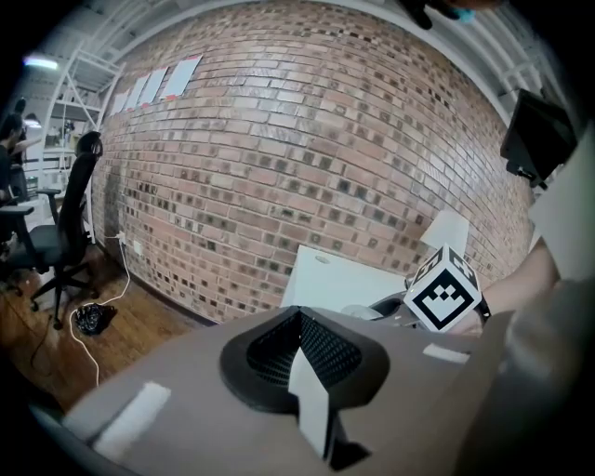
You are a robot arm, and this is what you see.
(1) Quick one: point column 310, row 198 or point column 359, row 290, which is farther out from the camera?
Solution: point column 310, row 198
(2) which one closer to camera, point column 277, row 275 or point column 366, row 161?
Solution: point column 366, row 161
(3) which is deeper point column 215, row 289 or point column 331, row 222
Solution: point column 215, row 289
